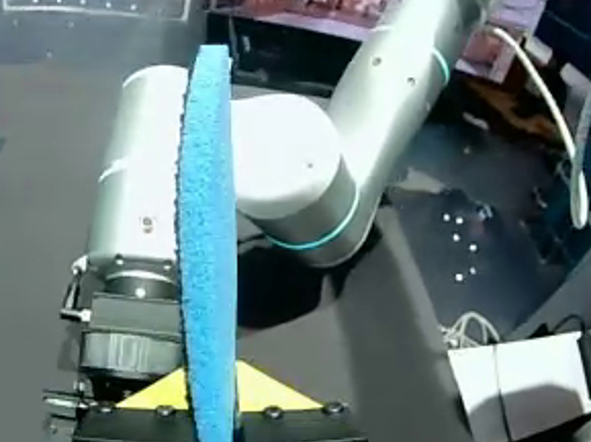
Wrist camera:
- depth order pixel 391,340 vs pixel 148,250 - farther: Pixel 391,340.
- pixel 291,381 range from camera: 41.1 cm.
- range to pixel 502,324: 163.7 cm.
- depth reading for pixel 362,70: 39.8 cm.
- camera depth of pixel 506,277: 185.6 cm.
